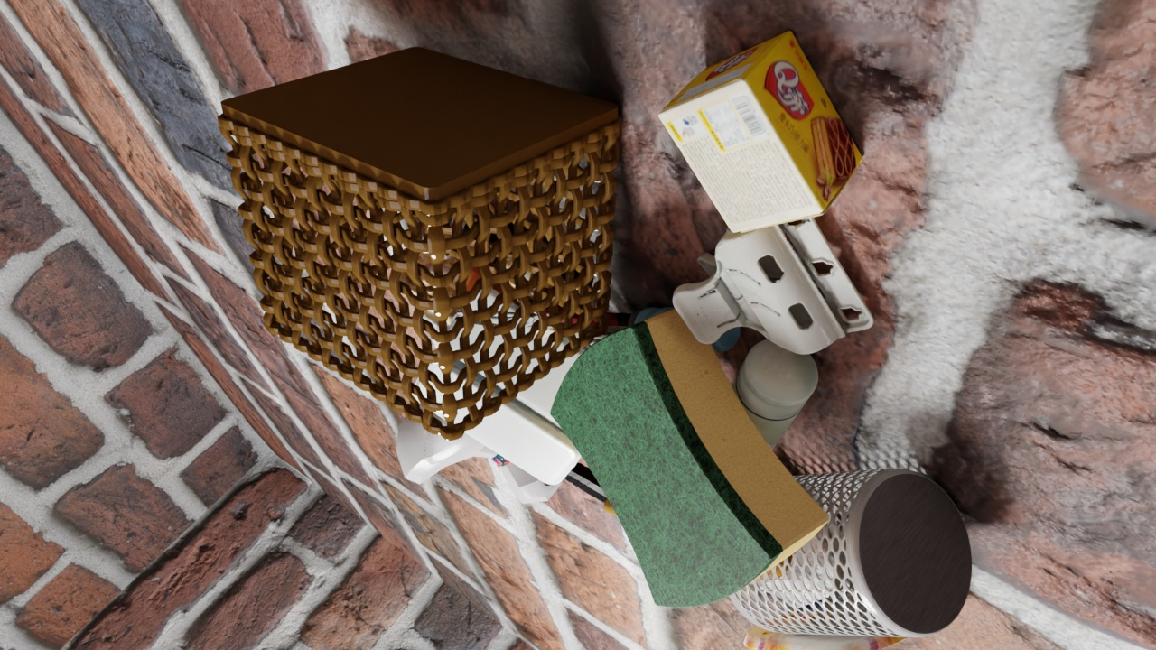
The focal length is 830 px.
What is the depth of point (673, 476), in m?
0.731
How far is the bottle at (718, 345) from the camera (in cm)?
80.4
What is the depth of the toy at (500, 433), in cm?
118.2
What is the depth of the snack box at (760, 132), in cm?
55.9
